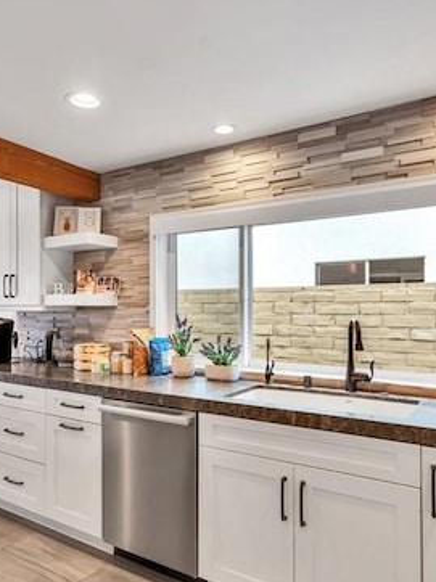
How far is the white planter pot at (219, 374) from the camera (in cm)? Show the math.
Opposite edges: (203, 372), (239, 374)
Real size ≈ 21.0 cm
Size in pixels = sqrt((239 - 203)^2 + (374 - 372)^2) = 36 px
Focal length ≈ 470 px
Depth = focal length * real size / size in pixels = 470 * 21.0 / 36 = 274.2 cm
